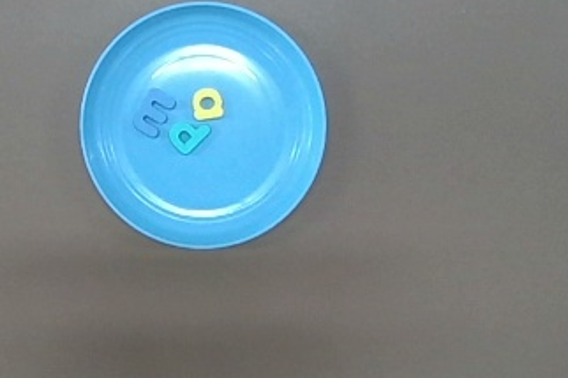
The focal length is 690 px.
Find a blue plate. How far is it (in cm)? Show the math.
Location: (205, 119)
Endpoints: (203, 2), (203, 248)
Size in the image = 248 - 2 = 246 px
Actual size ≈ 19.6 cm
Distance = focal length * actual size / size in the image = 690 * 19.6 / 246 = 55.0 cm
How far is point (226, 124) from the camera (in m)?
0.56
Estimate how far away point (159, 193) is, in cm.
57.2
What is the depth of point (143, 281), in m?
0.60
